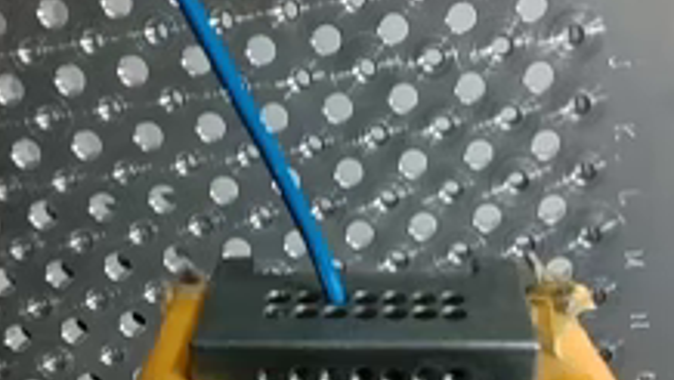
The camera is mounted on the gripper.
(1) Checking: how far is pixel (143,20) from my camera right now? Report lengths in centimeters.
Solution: 29.6cm
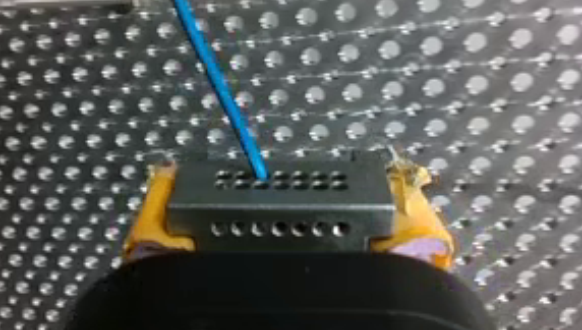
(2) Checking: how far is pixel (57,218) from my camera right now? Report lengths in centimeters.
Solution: 39.2cm
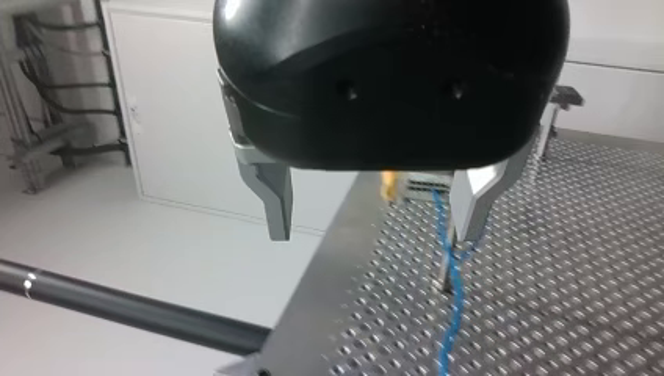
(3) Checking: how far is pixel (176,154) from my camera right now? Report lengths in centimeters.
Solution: 170.6cm
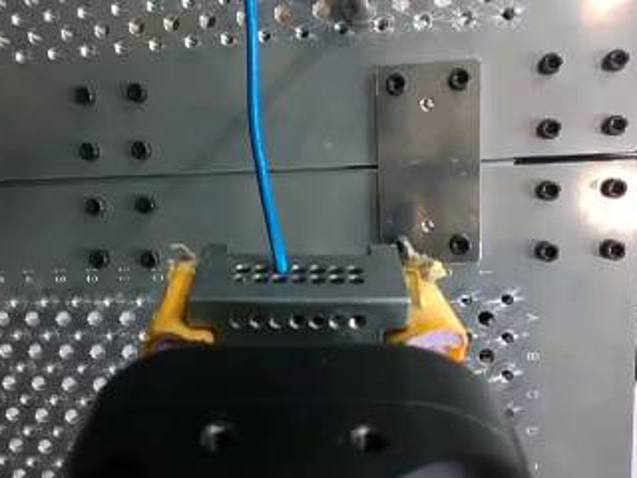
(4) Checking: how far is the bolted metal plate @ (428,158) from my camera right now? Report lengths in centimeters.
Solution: 31.2cm
